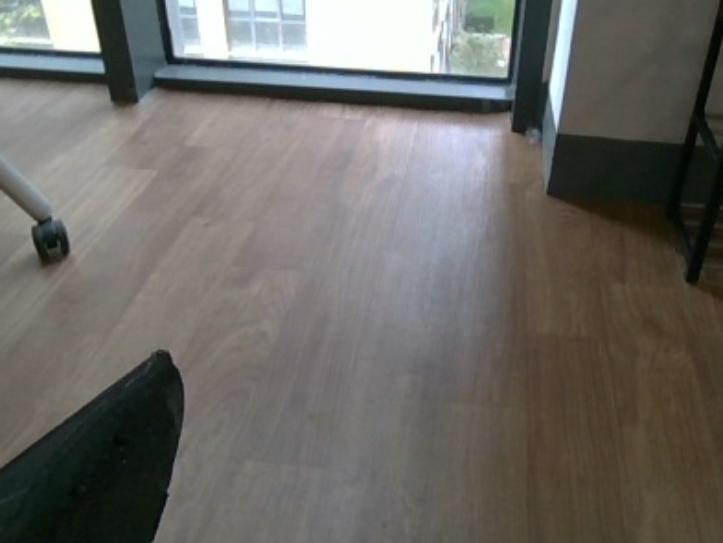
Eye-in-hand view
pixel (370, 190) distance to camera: 1.115 m
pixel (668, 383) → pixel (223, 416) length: 0.456 m
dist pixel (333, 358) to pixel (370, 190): 0.378 m
